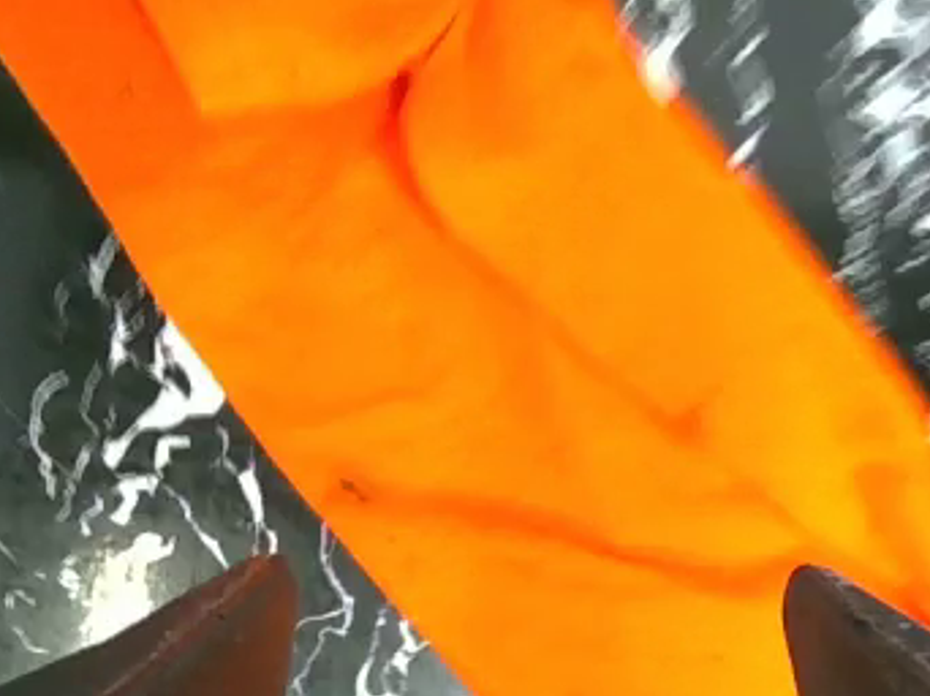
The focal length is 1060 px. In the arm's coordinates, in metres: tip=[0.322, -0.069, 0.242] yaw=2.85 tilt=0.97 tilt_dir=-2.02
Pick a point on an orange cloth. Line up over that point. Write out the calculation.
Orange cloth: pixel (553, 365)
Where the gripper would land: (404, 567)
Gap right in the picture ≈ 0.052 m
Gap up in the picture ≈ 0.072 m
Picture right, in the arm's axes = (cos(yaw), sin(yaw)) = (cos(2.85), sin(2.85)) = (-0.958, 0.287)
Picture up, in the arm's axes = (-sin(yaw), cos(yaw)) = (-0.287, -0.958)
Move = gap right · picture right + gap up · picture up = 0.052 · (-0.958, 0.287) + 0.072 · (-0.287, -0.958) = (-0.070, -0.054) m
Target = tip + move = (0.322, -0.069) + (-0.070, -0.054) = (0.252, -0.123) m
Distance to move = √((-0.070)² + (-0.054)²) = 0.088 m
Already lined up (within 0.02 m)? 0.088 ≥ 0.02, so no
